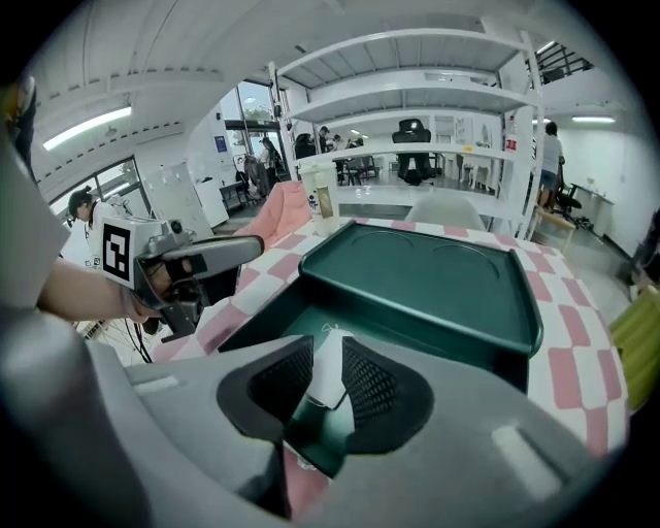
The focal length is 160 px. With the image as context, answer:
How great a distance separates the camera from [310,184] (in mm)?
334

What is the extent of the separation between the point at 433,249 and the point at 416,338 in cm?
11.2

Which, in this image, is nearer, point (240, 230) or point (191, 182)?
point (240, 230)

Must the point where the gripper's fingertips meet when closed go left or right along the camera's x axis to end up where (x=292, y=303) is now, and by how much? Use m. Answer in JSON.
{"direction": "left", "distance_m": 0.036}

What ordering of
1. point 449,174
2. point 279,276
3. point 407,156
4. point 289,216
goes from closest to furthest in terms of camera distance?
point 279,276 → point 289,216 → point 407,156 → point 449,174

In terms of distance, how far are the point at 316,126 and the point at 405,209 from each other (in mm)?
1371

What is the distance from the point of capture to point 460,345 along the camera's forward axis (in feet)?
0.329

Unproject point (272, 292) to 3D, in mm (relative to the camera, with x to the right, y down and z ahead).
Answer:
(-95, 58, 268)

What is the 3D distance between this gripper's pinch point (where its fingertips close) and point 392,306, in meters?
0.068

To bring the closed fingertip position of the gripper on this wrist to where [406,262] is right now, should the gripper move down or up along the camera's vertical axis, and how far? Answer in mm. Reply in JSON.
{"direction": "up", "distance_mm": 50}

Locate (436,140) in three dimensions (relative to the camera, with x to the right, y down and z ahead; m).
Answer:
(4.257, -4.592, 4.367)

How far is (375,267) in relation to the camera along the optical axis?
0.169 metres

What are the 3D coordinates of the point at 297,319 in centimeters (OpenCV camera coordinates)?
(-3.9, 8.2, 20.6)

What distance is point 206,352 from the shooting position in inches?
6.89

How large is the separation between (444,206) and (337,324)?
2.154 ft

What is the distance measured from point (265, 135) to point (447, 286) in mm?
6661

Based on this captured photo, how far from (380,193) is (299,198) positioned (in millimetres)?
751

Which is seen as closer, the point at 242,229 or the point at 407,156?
the point at 242,229

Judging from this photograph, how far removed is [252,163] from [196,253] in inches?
199.97

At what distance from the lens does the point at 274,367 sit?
0.071 metres

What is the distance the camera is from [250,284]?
298mm

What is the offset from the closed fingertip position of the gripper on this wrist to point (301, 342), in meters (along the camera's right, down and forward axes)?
(-0.009, 0.000, -0.014)

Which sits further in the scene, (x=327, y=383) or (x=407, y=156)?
(x=407, y=156)

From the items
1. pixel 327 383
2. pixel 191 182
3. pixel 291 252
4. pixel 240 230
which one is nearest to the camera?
pixel 327 383

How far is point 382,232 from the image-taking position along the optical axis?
0.757ft

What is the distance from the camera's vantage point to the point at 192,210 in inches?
105.55

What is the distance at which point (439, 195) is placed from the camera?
0.559m
